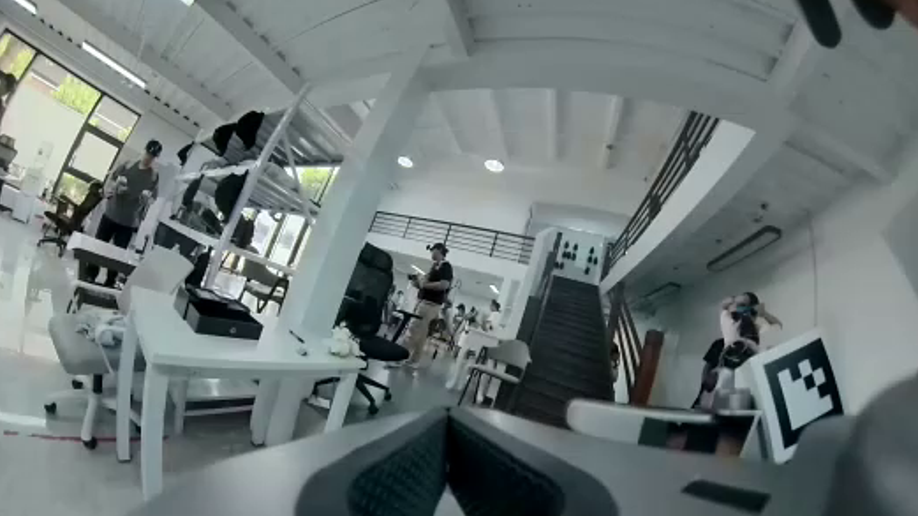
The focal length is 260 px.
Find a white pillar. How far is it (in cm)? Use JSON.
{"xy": [318, 289], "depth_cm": 135.9}
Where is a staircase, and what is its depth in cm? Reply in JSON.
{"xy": [568, 346], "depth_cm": 363.5}
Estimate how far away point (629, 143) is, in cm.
508.0
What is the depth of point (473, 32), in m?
1.416
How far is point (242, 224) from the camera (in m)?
4.728
